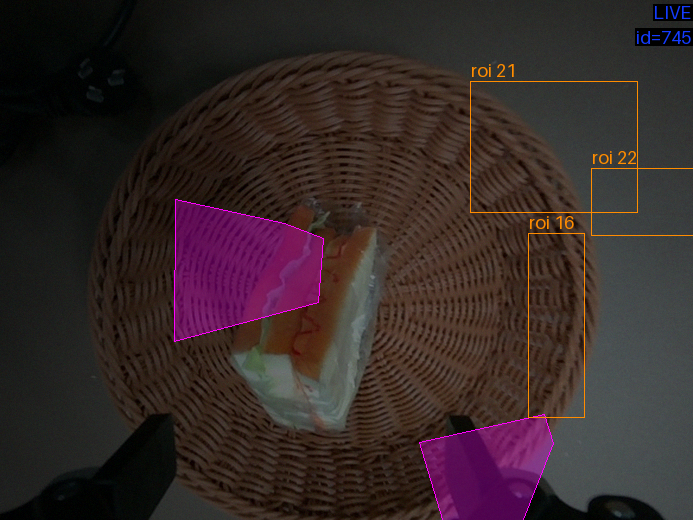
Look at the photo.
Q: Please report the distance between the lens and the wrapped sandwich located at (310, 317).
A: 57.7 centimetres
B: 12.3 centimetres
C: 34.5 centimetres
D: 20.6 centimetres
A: D
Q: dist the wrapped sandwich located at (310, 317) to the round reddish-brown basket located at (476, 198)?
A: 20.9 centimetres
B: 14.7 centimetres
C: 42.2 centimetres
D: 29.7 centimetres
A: B
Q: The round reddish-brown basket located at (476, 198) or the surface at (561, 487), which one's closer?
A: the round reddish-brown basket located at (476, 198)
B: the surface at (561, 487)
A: A
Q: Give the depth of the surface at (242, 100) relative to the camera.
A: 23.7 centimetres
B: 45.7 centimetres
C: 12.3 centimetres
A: A
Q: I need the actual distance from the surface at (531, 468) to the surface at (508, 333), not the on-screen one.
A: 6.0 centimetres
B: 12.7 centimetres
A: B
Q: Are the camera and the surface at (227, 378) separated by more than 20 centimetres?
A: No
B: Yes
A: B
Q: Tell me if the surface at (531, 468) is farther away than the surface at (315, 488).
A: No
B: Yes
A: B
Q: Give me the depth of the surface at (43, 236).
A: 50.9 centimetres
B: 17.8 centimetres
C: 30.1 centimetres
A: C
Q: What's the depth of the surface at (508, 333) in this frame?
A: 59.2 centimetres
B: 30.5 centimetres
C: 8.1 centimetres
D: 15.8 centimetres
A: B
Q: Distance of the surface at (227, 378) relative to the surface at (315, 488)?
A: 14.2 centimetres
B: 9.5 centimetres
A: B
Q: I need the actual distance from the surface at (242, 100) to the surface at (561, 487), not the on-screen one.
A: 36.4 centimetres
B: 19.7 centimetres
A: A
